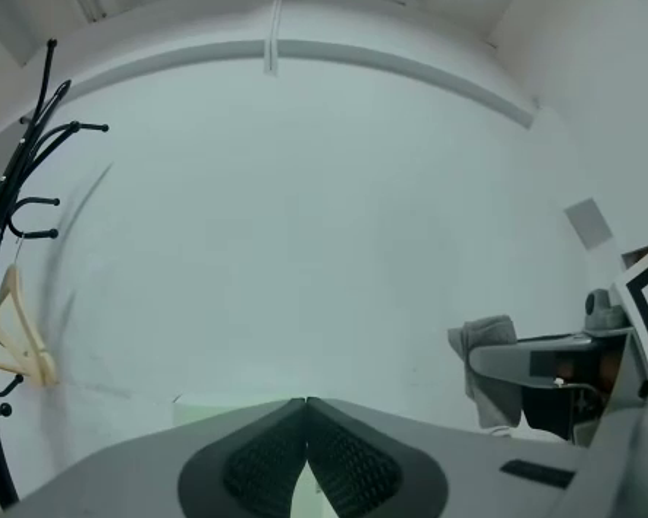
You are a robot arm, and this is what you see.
Tell me the distance from the viewpoint to point column 334, row 492.
1: 6.7 cm
2: 3.7 cm
3: 11.9 cm
1
Camera-to-point column 212, row 152 range?
1: 77.4 cm
2: 33.0 cm
3: 21.5 cm
4: 50.5 cm
4
Depth ordering question: point column 297, row 116 in front of point column 168, row 375 relative to the camera?
1: No
2: Yes
1
How far off is point column 482, row 231 from whoever took this picture?
1: 58.2 cm
2: 27.5 cm
1
Could you estimate how far point column 202, row 168 is from the camera?
1: 437.9 cm
2: 101.1 cm
3: 210.4 cm
4: 48.6 cm
4
Is distance camera to point column 295, row 149 smaller than 22 cm?
1: No
2: Yes
1
